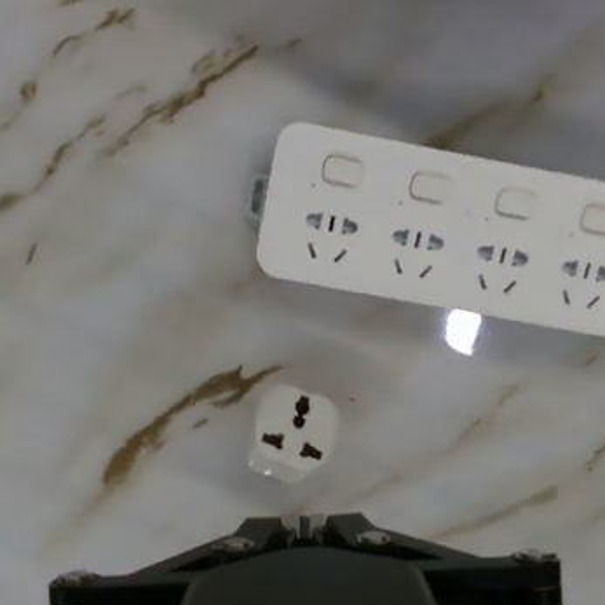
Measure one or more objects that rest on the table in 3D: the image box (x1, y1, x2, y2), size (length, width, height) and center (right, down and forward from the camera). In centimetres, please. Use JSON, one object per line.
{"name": "white plug adapter", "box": [249, 385, 338, 483], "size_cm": [4.3, 4.0, 4.1], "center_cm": [-0.5, 6.3, 39.1]}

